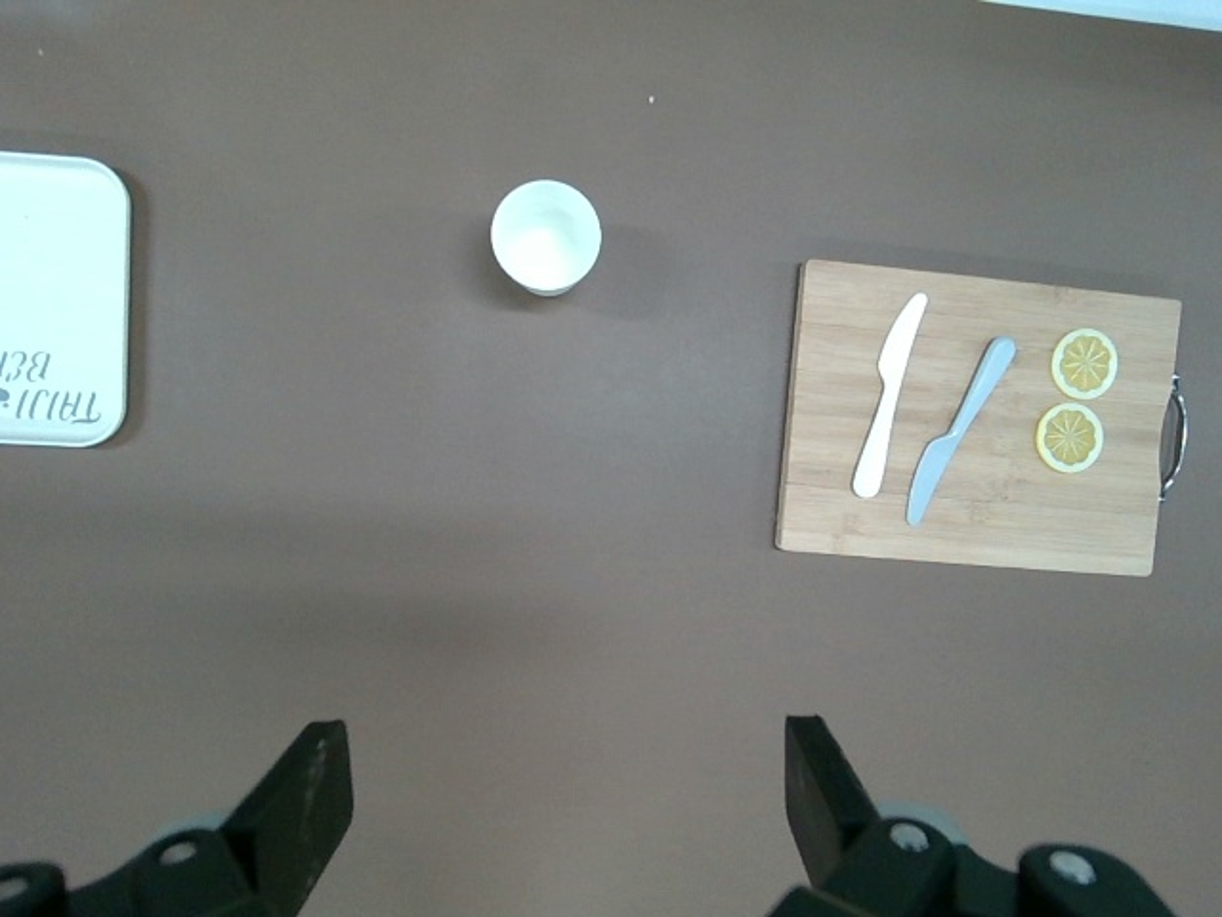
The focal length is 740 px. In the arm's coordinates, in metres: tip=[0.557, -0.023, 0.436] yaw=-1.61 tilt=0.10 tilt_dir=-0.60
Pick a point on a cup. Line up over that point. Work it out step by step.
Cup: pixel (545, 224)
Where the gripper would land: (568, 519)
Error right in the picture ≈ -0.014 m
Error up in the picture ≈ 0.223 m
Picture right, in the arm's axes = (cos(yaw), sin(yaw)) = (cos(-1.61), sin(-1.61)) = (-0.039, -0.999)
Picture up, in the arm's axes = (-sin(yaw), cos(yaw)) = (0.999, -0.039)
Move = error right × picture right + error up × picture up = -0.014 × (-0.039, -0.999) + 0.223 × (0.999, -0.039) = (0.223, 0.005) m
Goal = tip + move = (0.557, -0.023) + (0.223, 0.005) = (0.780, -0.018) m
Distance to move = √(0.223² + 0.005²) = 0.223 m
Lined up before the move (within 0.02 m)? 0.223 ≥ 0.02, so no
